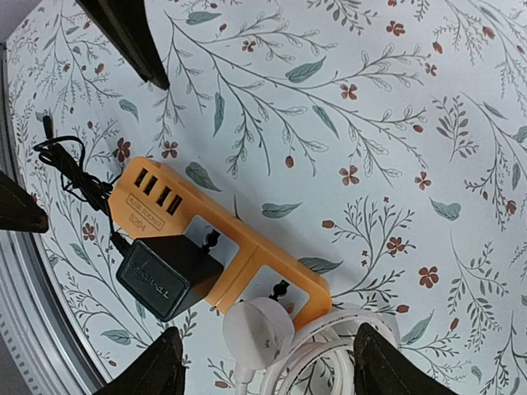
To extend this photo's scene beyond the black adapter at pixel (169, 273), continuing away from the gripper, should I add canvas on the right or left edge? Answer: left
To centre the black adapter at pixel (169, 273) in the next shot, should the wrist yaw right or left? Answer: left
